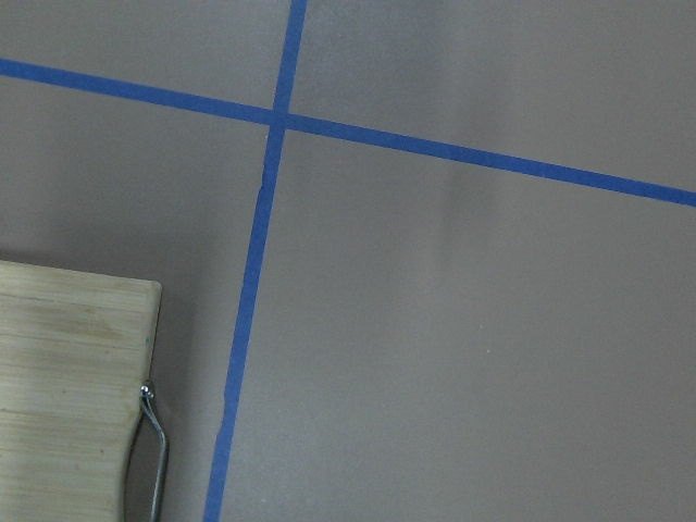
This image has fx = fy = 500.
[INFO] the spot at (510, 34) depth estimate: 34.7 centimeters
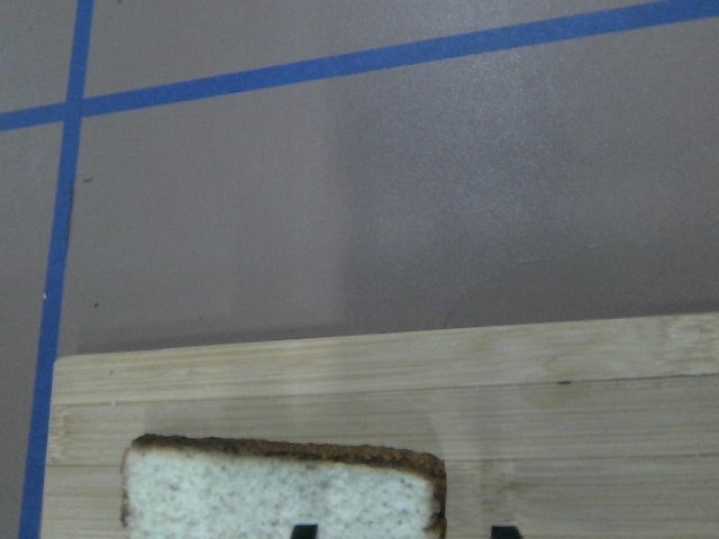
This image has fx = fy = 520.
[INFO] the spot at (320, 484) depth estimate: 16.3 centimeters
